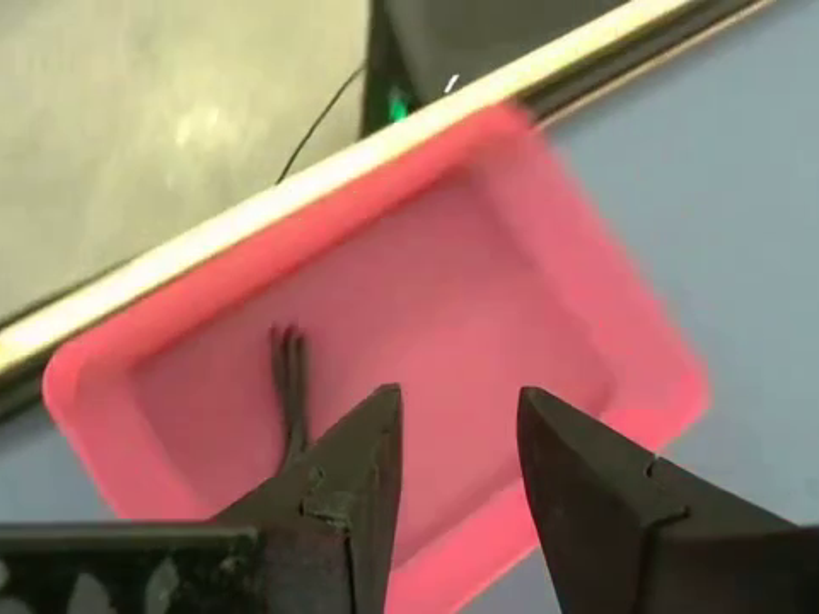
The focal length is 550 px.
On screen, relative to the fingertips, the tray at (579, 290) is higher.
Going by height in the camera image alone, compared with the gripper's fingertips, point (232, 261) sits higher.
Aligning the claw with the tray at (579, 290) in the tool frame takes 8.5 centimetres right and 4.1 centimetres down.
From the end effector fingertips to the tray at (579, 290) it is 22.8 centimetres.
